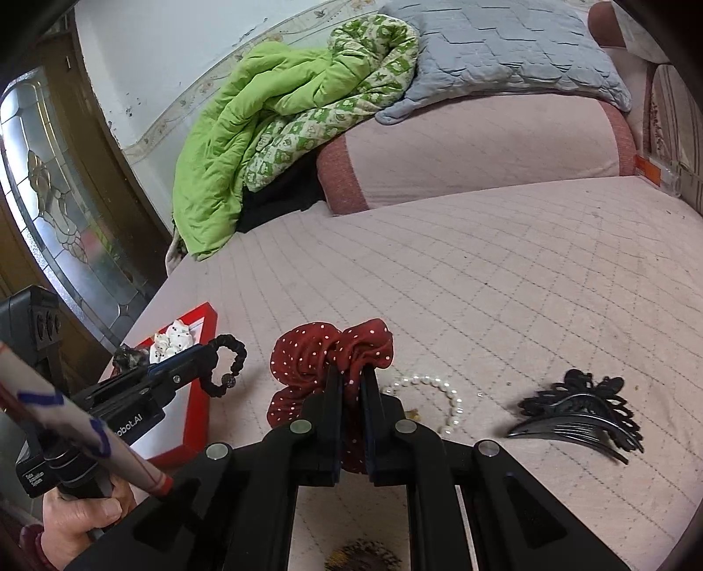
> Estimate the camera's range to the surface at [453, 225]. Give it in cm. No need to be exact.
37 cm
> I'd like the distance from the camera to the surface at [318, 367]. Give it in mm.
135 mm
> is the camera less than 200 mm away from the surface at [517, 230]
no
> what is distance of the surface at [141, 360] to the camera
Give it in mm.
351 mm
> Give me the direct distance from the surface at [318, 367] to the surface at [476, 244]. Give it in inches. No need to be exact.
11 in
